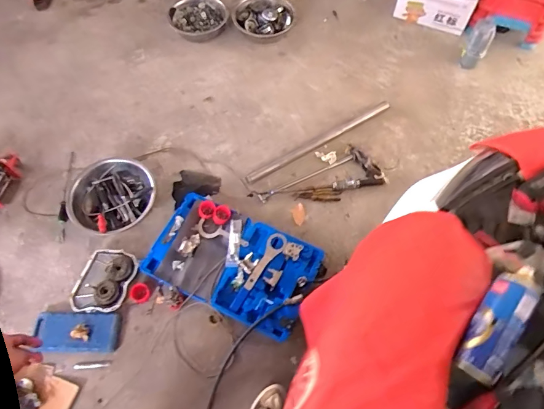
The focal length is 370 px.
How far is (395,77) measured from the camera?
2068 mm

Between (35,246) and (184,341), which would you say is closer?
(184,341)

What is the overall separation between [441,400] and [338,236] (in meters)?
1.13

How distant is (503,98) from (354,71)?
83.7 centimetres

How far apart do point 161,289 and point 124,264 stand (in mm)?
187

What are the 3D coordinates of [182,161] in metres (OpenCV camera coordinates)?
(-0.439, -0.212, 1.839)

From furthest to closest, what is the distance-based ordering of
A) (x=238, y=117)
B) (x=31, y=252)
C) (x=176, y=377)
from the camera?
(x=238, y=117)
(x=31, y=252)
(x=176, y=377)

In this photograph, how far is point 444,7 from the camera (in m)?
2.19

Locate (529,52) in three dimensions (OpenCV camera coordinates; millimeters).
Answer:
(1483, -875, 2162)

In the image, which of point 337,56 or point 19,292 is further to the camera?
point 337,56

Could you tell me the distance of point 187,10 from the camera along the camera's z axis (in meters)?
2.19

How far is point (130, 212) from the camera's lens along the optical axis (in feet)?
5.44

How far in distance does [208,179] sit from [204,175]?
0.03 metres

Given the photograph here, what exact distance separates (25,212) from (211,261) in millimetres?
922

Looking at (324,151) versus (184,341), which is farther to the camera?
(324,151)

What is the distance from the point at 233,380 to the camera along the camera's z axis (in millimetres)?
1379

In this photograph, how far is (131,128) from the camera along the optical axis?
189.3 cm

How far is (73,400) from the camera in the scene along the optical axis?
1369mm

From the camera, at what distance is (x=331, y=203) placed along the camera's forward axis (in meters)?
1.71

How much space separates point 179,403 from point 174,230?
2.163 ft

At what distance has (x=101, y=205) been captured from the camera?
166.4 centimetres

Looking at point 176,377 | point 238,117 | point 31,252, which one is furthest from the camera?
point 238,117

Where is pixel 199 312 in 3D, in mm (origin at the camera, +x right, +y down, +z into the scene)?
(-286, 426, 1477)
